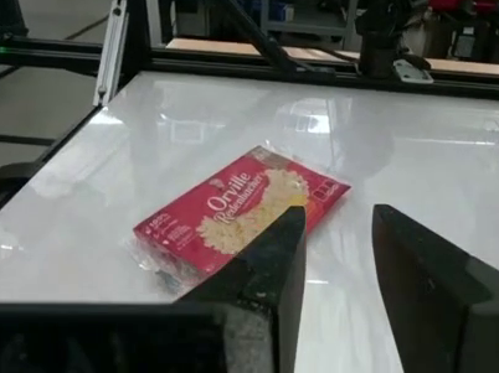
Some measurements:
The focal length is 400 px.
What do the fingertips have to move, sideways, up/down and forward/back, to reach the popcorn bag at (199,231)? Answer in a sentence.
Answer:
Move 8.5 cm to the left, 10.5 cm down and 16.3 cm forward.
